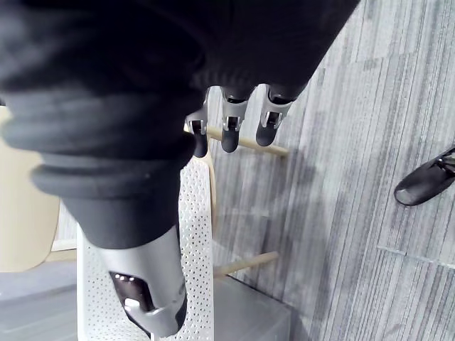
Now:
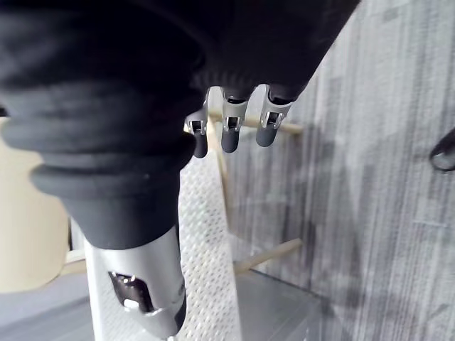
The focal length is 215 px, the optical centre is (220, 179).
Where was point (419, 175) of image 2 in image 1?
[384, 206]
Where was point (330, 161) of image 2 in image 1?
[310, 184]
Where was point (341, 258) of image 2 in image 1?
[312, 273]
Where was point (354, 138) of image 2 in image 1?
[332, 166]
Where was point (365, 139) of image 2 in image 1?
[341, 168]
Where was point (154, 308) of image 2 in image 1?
on the gripper
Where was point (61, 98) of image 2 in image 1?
on the gripper
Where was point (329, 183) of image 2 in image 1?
[307, 204]
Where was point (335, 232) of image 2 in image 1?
[309, 249]
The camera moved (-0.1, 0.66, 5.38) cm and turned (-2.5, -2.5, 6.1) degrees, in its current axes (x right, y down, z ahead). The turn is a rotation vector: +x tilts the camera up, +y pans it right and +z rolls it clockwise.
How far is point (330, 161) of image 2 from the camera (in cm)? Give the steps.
Same point in image 1: (310, 184)
Lens distortion: small
Without the rotation = (310, 184) rotated by (2.5, 2.5, -6.1) degrees = (321, 164)
Shift in x = 321 - 330 = -9 px, too small to triangulate
Depth ≈ 61.1 cm
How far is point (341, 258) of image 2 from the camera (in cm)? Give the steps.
Same point in image 1: (312, 273)
Lens distortion: small
Without the rotation = (312, 273) rotated by (2.5, 2.5, -6.1) degrees = (331, 253)
Shift in x = 331 - 341 = -10 px
Pixels from centre = 331 - 220 = 111 px
Depth = (focal length * move right - pixels from centre * move ahead) / shift = (215 * (-0.1) - 111 * 5.38) / (-10) = (-21.5 - 597.18) / (-10) = -618.68 / (-10) = 61.9 cm
